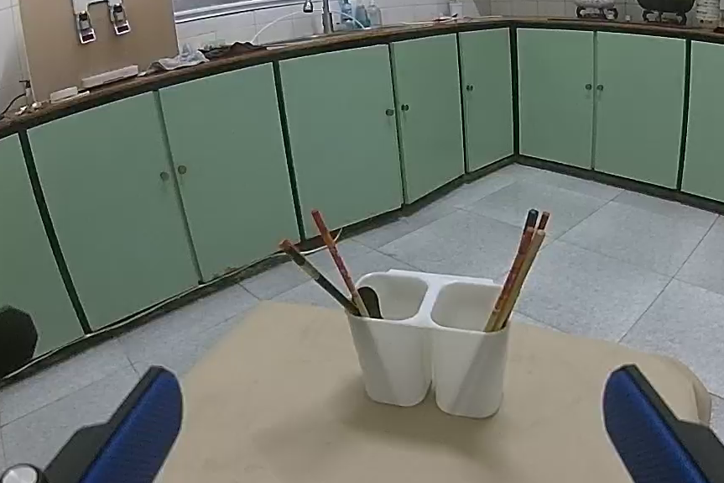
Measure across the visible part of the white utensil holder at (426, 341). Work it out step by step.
True size ~ 14.2 cm
Edges: (351, 334), (506, 351)
Apparent size = sqrt((506 - 351)**2 + (351 - 334)**2) = 156 px
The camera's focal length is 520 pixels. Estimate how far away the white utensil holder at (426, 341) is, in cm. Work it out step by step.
Depth = focal length * true size / apparent size = 520 * 14.2 / 156 = 47.3 cm
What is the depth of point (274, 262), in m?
1.911
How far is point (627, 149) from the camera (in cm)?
222.4
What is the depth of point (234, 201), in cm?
170.7
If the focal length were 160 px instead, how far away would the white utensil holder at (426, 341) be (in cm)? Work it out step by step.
Depth = focal length * true size / apparent size = 160 * 14.2 / 156 = 14.6 cm
